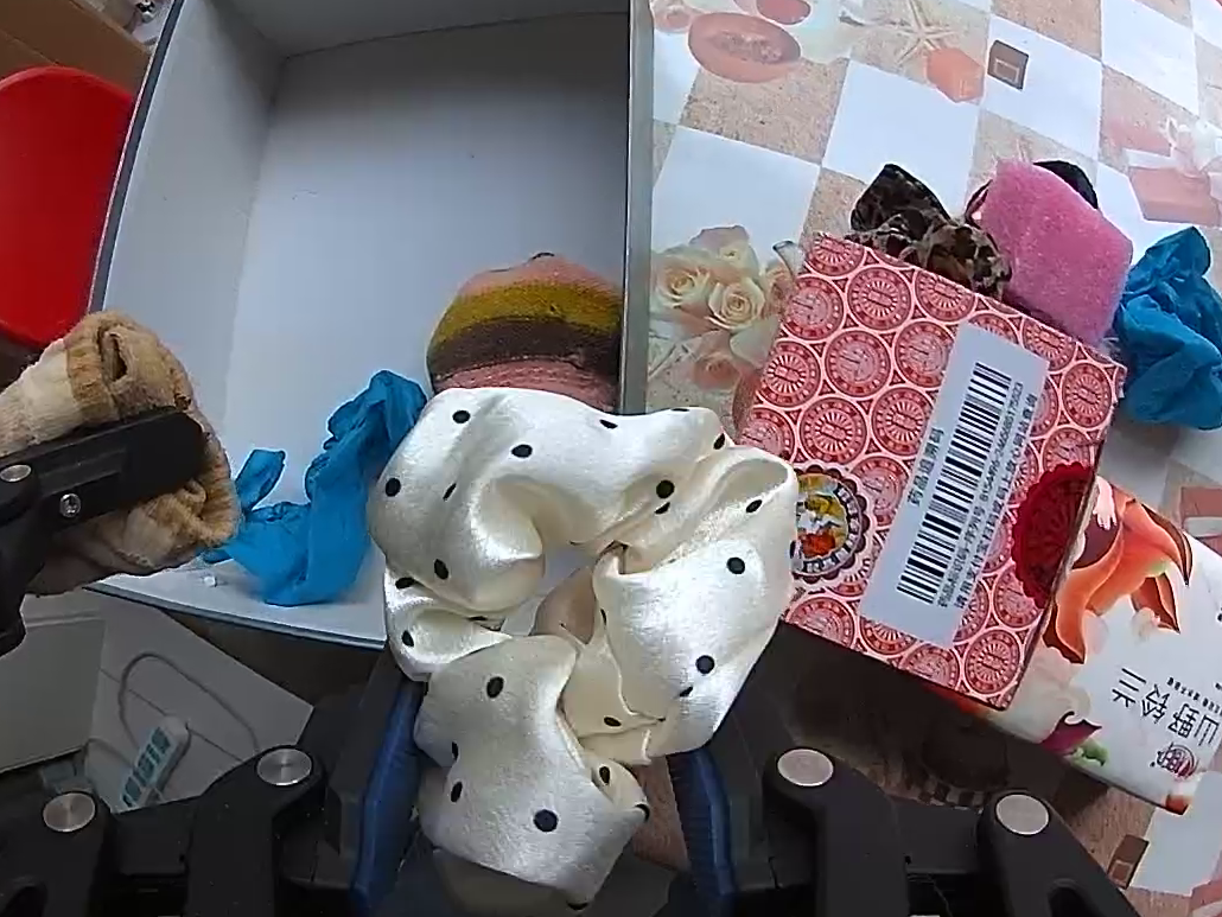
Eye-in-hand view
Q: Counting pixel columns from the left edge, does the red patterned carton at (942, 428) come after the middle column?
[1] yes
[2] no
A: 1
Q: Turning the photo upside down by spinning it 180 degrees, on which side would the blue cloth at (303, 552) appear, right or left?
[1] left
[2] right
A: 2
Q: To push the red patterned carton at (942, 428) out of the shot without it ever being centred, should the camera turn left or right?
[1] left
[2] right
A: 1
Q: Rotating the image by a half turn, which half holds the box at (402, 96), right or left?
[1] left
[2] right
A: 2
